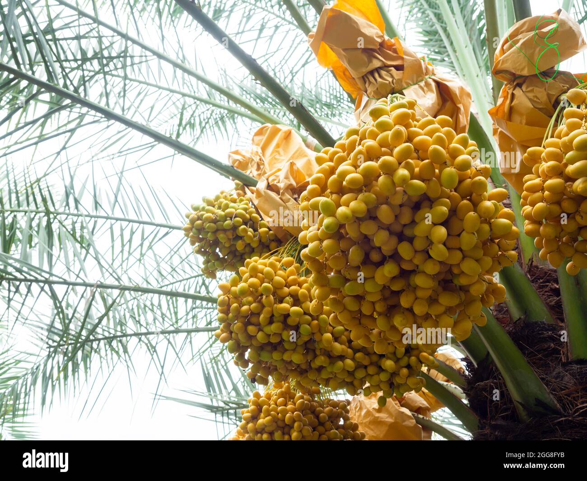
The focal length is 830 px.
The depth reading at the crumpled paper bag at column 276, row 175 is 1.99 m.
